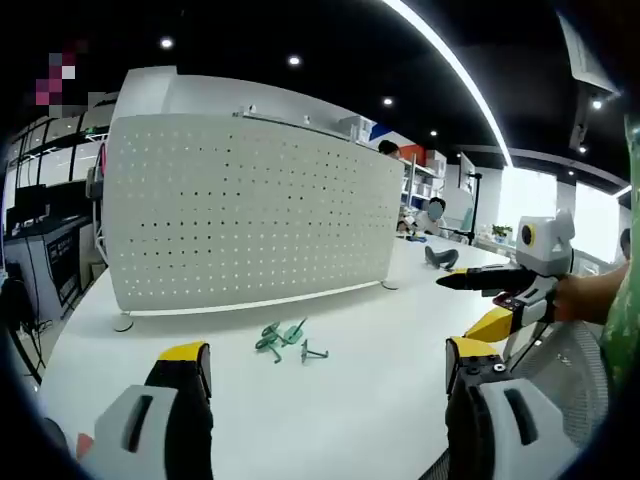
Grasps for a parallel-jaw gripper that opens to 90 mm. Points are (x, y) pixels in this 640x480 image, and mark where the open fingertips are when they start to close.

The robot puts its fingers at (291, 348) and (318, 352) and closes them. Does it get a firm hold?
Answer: Yes

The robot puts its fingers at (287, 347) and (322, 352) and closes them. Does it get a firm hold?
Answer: Yes

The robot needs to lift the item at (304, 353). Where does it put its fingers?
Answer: [[294, 351], [314, 353]]

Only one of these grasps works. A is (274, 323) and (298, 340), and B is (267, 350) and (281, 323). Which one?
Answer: A

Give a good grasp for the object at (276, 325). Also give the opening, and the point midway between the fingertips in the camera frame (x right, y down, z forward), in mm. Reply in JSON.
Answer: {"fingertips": [[262, 326], [295, 346]], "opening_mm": 77, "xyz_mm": [-81, 156, 331]}

